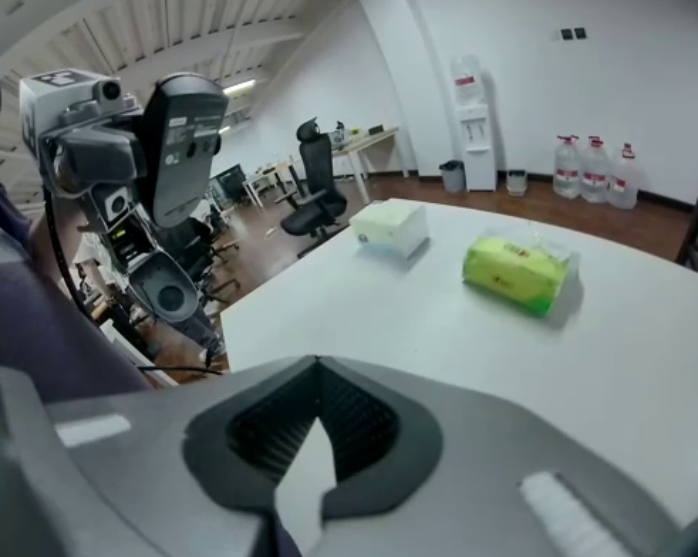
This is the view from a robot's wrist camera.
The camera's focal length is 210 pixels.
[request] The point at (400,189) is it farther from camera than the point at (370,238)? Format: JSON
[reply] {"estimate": true}
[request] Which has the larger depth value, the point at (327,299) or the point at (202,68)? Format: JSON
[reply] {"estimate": "point at (202,68)"}
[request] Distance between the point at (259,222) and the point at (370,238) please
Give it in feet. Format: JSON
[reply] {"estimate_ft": 12.9}
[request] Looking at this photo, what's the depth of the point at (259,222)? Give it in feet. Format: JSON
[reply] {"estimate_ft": 12.5}
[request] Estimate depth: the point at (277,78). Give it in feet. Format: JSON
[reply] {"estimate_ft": 10.2}
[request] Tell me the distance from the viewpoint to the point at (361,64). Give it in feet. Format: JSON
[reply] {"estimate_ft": 7.0}
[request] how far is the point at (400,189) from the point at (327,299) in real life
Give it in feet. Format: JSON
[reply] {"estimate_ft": 8.9}
